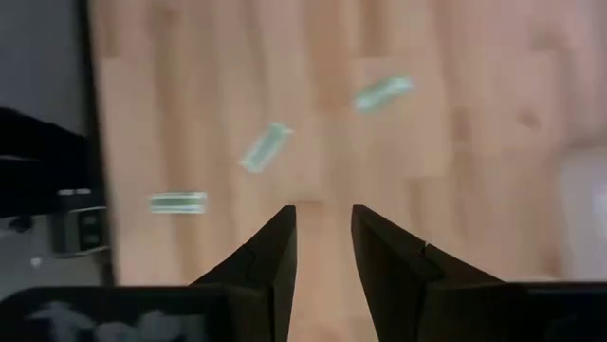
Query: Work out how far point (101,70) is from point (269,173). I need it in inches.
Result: 8.7 inches
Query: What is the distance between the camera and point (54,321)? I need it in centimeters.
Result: 3.4 centimeters
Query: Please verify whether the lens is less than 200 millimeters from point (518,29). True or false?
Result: False
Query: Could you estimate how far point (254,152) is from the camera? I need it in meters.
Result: 0.327 meters
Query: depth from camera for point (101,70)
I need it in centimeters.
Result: 34.1 centimeters
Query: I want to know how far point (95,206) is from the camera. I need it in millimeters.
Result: 313 millimeters
